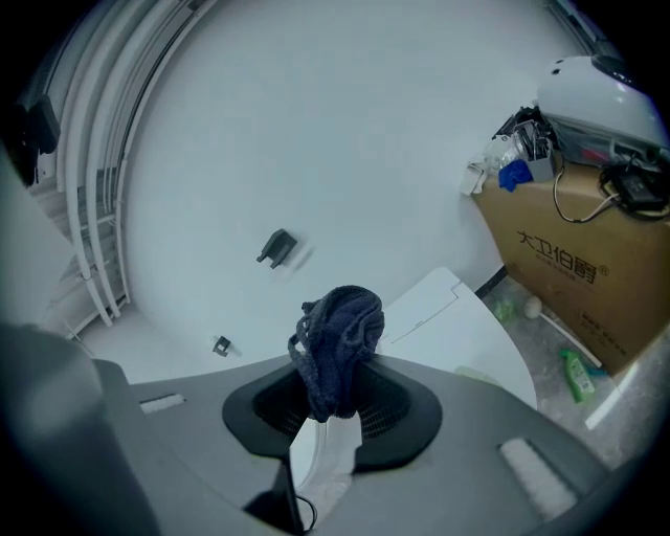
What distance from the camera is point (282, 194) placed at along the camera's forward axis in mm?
637

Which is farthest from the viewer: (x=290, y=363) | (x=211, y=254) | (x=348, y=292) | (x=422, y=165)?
(x=211, y=254)

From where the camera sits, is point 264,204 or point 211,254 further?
point 211,254

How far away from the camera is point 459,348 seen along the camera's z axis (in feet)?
1.201

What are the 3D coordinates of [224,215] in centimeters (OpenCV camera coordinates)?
(-57.1, -30.5, 69.4)

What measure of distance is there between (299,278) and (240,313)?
0.559 meters

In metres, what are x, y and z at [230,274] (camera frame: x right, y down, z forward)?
(-0.626, 0.006, 0.852)

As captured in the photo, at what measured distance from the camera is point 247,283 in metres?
0.867

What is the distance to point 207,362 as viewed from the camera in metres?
1.415

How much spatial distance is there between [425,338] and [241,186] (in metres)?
0.999

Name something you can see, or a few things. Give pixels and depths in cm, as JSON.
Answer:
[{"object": "cloth", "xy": [338, 340], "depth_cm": 9.1}]

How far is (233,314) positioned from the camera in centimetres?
100.1

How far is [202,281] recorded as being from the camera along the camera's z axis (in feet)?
2.956

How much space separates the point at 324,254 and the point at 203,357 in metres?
1.895

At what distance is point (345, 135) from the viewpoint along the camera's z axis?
50.7cm

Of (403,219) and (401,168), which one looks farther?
(403,219)

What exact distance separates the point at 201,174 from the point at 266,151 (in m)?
0.402

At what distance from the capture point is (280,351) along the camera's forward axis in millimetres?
1118
